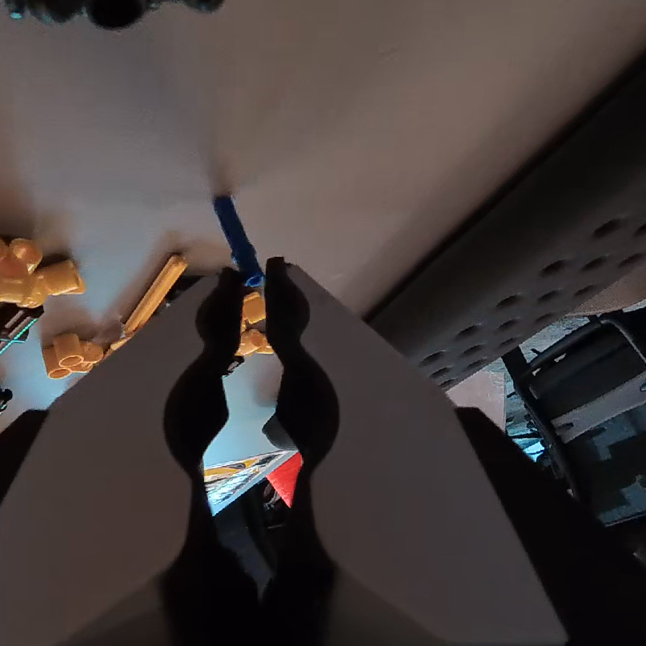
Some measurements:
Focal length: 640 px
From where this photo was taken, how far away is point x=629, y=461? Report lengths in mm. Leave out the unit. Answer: 2045
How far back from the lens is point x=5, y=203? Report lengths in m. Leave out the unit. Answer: 0.130
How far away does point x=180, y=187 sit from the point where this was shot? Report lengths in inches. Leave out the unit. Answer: 5.8
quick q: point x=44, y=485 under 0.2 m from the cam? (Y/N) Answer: Y
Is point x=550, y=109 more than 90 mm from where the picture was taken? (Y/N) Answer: Y
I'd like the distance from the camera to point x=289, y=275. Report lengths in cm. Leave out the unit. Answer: 12.7
